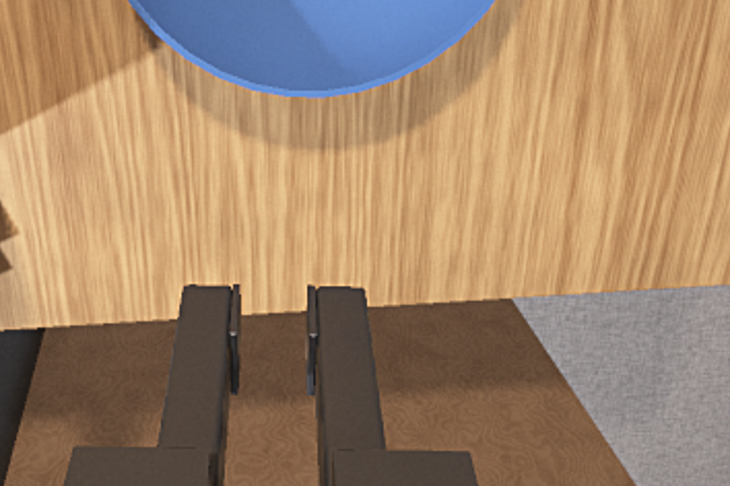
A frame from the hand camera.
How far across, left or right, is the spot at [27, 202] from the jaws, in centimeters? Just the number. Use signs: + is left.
+12.2
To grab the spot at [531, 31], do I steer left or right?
right
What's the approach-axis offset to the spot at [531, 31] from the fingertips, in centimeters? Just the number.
24.6
